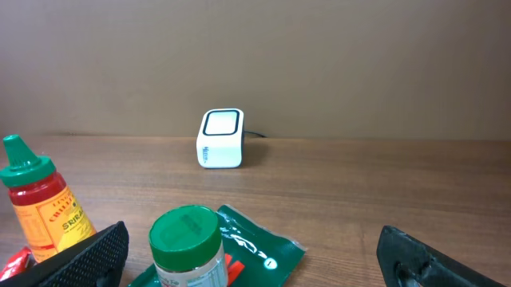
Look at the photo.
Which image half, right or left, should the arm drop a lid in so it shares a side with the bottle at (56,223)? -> Left.
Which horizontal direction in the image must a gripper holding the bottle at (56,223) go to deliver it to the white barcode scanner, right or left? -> Right.
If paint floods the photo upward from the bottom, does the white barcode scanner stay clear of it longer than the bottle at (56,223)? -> Yes.
